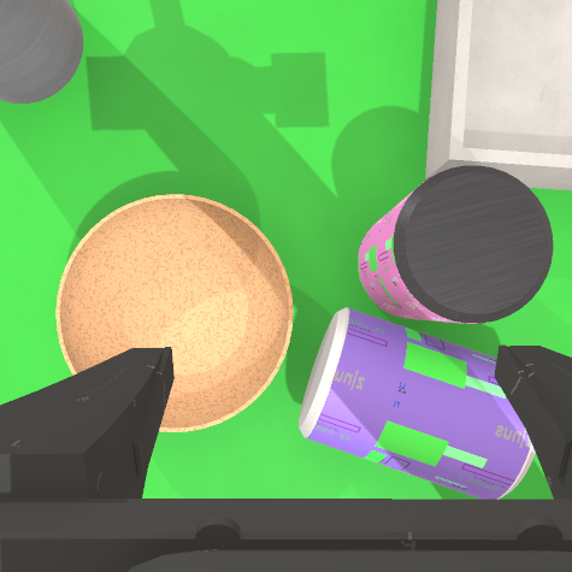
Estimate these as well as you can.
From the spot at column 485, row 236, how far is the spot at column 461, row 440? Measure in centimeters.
10.5 cm
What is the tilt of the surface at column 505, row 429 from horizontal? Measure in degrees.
7 deg
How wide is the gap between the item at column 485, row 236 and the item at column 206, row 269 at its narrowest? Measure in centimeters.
4.3 cm
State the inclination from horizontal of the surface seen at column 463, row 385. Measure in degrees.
29 deg
